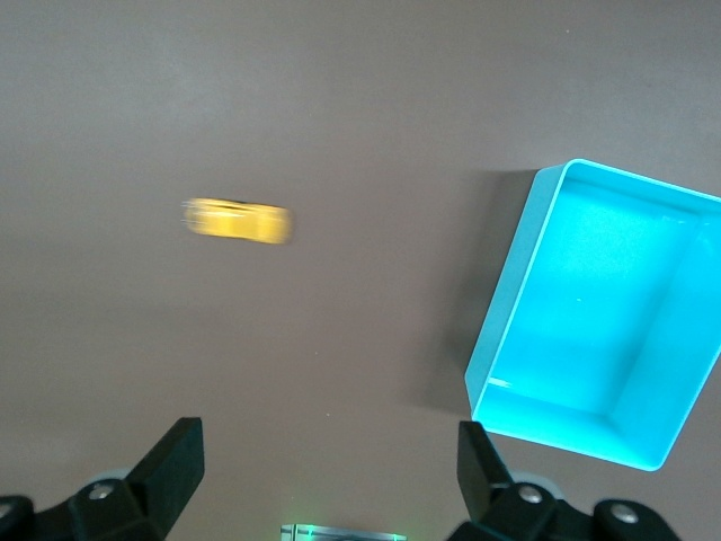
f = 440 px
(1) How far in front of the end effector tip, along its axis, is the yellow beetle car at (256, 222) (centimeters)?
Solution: 40.8
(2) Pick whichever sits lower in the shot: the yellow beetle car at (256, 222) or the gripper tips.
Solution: the gripper tips
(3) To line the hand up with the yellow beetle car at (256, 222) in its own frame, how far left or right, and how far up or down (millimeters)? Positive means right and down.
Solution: -122, -77
